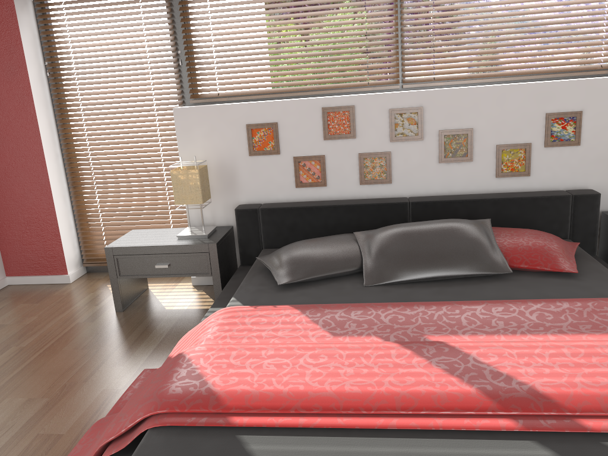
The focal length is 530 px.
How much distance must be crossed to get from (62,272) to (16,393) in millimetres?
1571

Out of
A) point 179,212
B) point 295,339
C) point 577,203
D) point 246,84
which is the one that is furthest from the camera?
point 179,212

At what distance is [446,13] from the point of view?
3274 millimetres

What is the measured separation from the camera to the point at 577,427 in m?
1.43

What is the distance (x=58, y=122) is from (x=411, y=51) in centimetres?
249

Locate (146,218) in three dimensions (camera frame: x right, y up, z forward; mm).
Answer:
(-1161, 72, 3876)

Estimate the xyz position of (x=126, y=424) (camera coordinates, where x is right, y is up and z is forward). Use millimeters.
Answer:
(-563, -623, 1667)

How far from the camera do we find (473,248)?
2577 mm

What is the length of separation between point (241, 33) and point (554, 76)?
200cm

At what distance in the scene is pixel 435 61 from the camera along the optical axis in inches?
132

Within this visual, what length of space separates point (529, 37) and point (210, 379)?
282 centimetres

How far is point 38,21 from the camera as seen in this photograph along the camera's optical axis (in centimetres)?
361

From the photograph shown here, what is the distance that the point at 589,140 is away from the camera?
3.11 m

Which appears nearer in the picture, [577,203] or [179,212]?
[577,203]

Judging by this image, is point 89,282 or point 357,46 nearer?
point 357,46

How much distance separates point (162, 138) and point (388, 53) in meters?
1.65

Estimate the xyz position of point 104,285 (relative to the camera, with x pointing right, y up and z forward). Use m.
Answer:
(-1.43, -0.41, 3.77)

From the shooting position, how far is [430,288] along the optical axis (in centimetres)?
249

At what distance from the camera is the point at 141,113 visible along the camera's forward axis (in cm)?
373

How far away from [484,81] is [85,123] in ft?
8.97

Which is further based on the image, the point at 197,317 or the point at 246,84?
the point at 246,84

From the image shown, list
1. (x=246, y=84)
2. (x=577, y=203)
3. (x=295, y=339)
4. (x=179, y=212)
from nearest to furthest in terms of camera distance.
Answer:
(x=295, y=339) → (x=577, y=203) → (x=246, y=84) → (x=179, y=212)

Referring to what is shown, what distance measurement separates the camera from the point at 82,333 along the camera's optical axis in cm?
301
